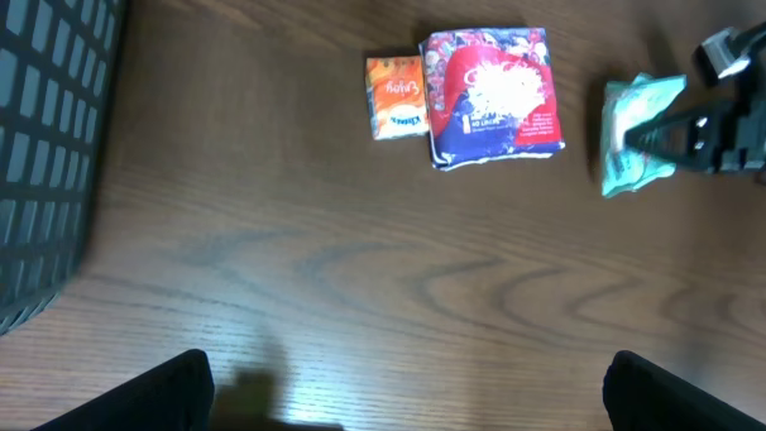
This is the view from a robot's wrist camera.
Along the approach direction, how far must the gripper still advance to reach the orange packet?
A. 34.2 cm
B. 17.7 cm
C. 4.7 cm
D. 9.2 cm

A

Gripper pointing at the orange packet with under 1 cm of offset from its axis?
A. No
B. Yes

A

